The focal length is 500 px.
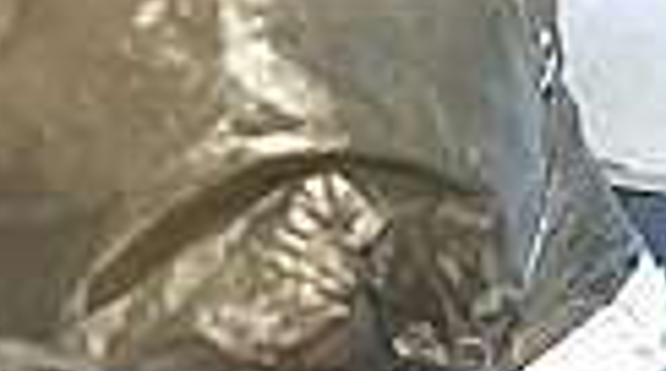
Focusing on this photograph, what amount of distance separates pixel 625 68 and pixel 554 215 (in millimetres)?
847

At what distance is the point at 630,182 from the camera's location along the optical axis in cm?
48.1

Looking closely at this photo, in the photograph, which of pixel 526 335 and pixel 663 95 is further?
pixel 663 95

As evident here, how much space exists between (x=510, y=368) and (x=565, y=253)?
0.035 m

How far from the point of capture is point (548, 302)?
13.6 cm

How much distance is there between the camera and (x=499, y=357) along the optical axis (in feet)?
0.453

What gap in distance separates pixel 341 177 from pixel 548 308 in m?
0.070

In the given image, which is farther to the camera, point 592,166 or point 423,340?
point 592,166

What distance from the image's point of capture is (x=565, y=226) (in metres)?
0.139

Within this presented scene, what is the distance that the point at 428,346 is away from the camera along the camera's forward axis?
4.81 inches

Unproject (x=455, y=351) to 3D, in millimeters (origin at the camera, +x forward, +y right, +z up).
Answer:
(124, 31, -42)

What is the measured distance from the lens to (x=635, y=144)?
0.853 metres

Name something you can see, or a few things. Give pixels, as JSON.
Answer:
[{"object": "trash bag", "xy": [281, 68]}]

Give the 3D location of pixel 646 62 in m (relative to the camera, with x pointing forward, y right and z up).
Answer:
(0.856, 0.539, 0.211)

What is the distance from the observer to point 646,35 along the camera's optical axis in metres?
0.854

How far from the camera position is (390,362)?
0.120m

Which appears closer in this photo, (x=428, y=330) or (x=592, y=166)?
(x=428, y=330)
